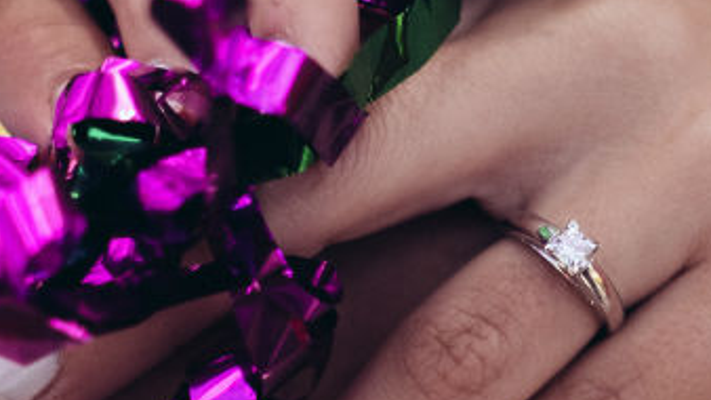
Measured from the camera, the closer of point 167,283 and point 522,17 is point 167,283.
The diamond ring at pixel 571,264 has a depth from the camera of 264mm.
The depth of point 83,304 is 231mm.
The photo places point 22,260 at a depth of 226mm.
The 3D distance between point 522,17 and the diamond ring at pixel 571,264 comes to 40mm.
